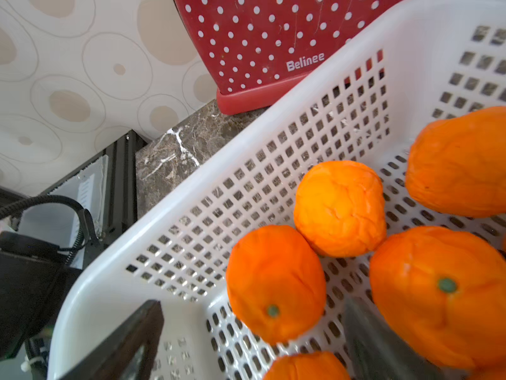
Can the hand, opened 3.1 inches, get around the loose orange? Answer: yes
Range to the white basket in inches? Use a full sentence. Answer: The white basket appears at a camera distance of 5.7 inches.
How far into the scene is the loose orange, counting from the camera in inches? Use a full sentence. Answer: The distance from the camera to the loose orange is 4.9 inches.
